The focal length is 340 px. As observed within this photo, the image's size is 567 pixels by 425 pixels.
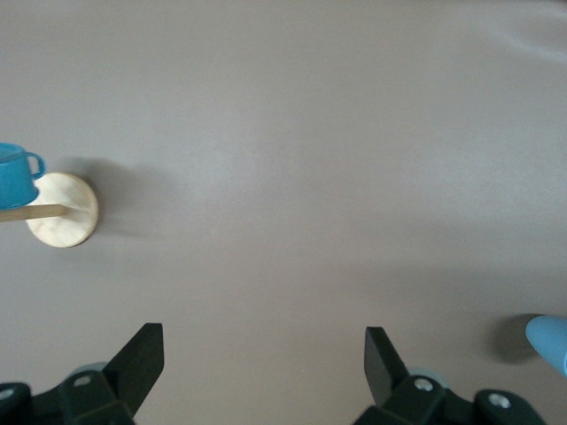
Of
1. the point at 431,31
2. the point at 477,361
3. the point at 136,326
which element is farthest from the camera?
the point at 136,326

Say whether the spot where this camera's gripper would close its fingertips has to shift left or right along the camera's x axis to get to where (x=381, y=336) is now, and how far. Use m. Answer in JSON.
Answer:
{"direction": "right", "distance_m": 0.049}

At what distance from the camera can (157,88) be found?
1.872 ft

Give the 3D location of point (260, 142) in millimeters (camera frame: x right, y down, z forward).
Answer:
(-43, -122, 564)

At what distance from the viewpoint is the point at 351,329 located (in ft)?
1.887

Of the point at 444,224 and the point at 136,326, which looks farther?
the point at 136,326

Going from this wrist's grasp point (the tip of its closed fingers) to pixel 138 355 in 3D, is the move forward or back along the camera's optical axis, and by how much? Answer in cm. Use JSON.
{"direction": "back", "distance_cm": 3.7}

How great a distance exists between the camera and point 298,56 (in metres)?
0.547

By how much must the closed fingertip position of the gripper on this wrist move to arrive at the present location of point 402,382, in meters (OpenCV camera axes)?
(0.049, -0.007, -0.051)

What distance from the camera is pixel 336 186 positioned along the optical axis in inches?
22.01

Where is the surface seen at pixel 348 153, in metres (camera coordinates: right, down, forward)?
(0.100, -0.101, 0.553)

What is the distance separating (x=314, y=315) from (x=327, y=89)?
37.2cm

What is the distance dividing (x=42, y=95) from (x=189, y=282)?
411mm

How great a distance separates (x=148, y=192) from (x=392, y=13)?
490mm

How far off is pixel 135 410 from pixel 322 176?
469 millimetres

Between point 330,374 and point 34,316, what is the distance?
21.48 inches

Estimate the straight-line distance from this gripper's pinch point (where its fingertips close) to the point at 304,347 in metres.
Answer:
0.452

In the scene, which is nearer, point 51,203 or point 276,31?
point 276,31

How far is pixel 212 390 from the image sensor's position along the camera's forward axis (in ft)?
1.984

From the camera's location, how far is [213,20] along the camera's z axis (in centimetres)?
55.4

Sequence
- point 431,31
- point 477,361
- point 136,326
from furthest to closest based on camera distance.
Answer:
point 136,326 → point 477,361 → point 431,31

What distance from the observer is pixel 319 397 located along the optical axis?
58.9 cm

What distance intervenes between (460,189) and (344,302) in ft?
0.854

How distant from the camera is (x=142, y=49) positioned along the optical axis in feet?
1.861

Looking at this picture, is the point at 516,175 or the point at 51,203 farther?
the point at 51,203

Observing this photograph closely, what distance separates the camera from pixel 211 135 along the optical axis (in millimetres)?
569

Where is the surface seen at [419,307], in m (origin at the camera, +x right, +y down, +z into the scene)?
(0.219, 0.151, 0.563)
